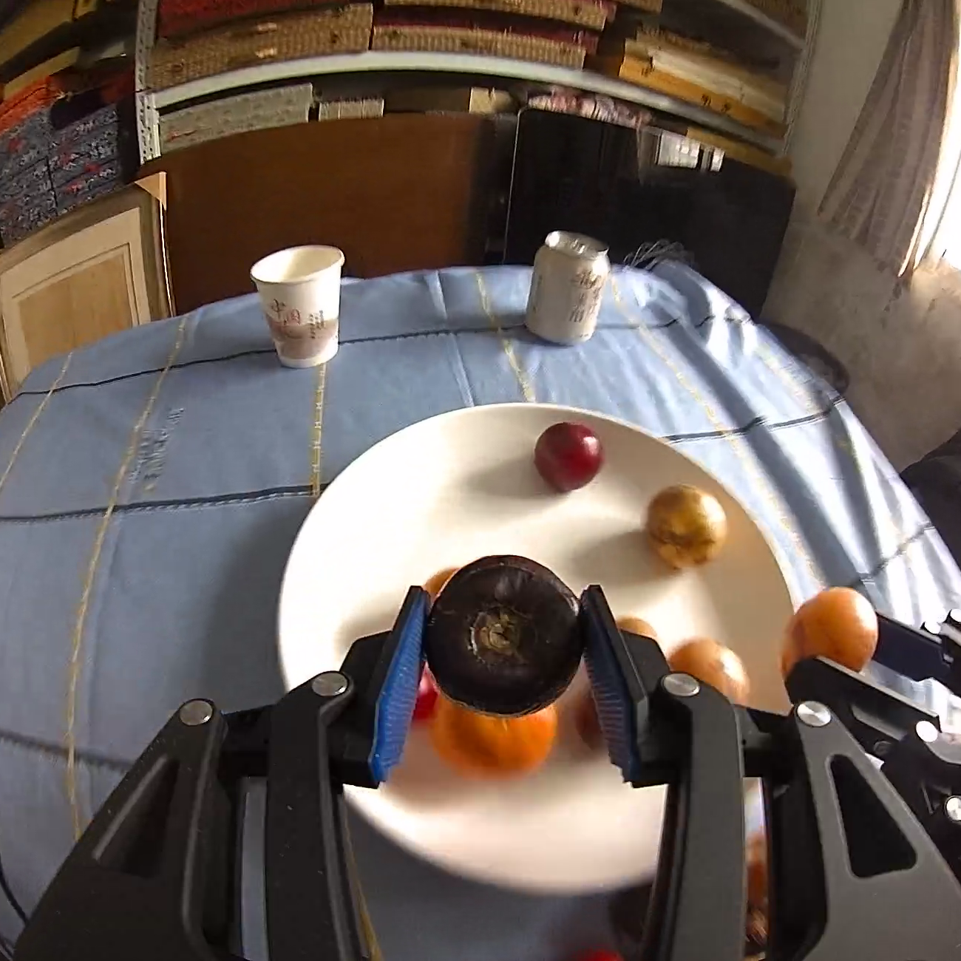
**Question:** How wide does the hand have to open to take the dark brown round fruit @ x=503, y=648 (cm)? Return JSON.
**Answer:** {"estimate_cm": 4.0}

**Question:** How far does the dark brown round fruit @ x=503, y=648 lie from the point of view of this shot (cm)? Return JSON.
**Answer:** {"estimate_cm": 10.6}

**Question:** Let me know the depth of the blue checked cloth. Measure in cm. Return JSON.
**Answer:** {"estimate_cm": 23.2}

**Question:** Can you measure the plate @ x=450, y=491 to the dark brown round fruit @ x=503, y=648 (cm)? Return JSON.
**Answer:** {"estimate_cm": 15.6}

